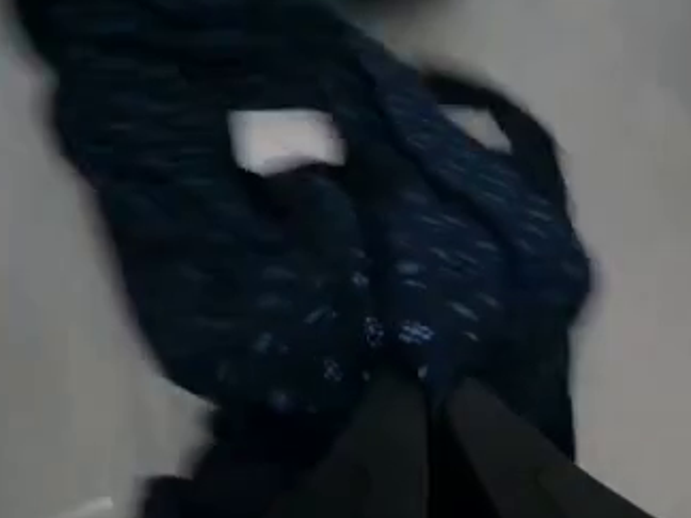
Relative to the camera, pixel (429, 18) is deeper than pixel (363, 493) by 48.2cm.
Along the camera's viewing axis, pixel (84, 288) is 45.3cm out.
The range offset of pixel (472, 105) beyond pixel (367, 429) is 42.7cm.
